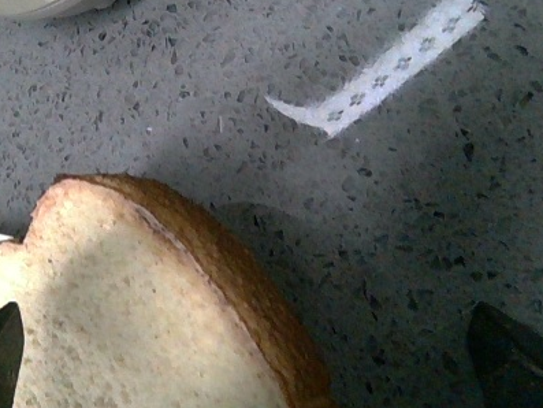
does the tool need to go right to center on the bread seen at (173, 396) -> no
